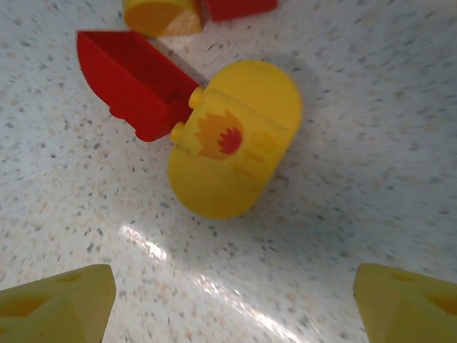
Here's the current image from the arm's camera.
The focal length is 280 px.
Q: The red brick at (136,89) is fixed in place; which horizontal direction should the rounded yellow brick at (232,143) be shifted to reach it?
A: left
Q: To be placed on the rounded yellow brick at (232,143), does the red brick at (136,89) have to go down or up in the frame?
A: down
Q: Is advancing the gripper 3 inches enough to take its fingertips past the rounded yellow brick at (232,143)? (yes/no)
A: yes
